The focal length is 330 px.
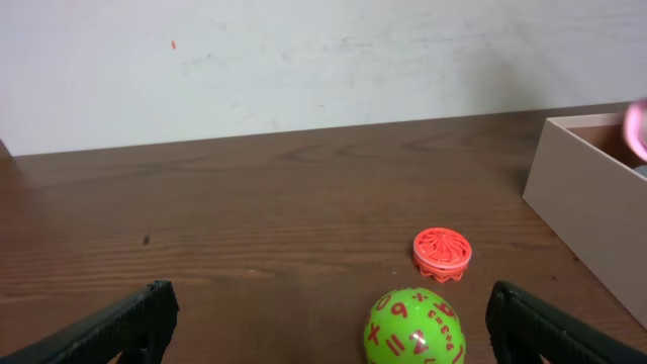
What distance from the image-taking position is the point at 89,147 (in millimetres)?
601

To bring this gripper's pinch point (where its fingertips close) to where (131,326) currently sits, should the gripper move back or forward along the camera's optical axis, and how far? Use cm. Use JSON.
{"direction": "back", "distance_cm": 1.8}

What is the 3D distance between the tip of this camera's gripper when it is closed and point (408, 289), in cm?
14.7

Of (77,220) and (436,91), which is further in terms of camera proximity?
(436,91)

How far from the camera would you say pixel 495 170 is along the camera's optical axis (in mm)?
448

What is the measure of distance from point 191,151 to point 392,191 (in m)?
0.361

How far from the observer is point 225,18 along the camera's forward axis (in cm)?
49.7

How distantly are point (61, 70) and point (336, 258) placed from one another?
1.783 ft

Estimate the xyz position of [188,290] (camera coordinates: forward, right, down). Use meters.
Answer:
(0.312, -0.132, 0.103)

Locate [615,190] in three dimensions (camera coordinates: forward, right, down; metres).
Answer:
(0.259, 0.230, 0.006)

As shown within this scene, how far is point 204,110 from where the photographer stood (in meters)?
0.574

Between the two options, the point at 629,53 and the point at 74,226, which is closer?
the point at 74,226

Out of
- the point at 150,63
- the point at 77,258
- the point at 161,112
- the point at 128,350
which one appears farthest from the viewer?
the point at 161,112

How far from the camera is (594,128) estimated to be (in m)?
0.346

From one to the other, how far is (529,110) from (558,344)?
65.0 cm

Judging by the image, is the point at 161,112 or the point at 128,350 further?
the point at 161,112

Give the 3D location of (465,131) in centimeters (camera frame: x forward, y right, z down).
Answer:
(55.4, 23.6, -8.6)

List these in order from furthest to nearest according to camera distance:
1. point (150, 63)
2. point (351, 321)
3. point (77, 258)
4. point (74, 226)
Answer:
point (150, 63), point (74, 226), point (77, 258), point (351, 321)

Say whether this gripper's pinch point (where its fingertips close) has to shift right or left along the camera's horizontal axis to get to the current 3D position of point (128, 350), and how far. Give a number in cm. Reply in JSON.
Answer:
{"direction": "left", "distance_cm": 4.9}

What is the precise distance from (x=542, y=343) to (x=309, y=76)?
52.9 cm

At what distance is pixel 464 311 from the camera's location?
272mm

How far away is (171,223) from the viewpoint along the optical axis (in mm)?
402

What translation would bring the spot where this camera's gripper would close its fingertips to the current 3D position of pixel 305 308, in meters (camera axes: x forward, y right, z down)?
(0.191, -0.017, 0.076)

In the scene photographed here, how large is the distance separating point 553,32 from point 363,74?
31.7cm

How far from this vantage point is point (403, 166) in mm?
477

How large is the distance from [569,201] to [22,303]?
0.536 m

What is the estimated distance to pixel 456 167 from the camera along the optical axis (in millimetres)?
463
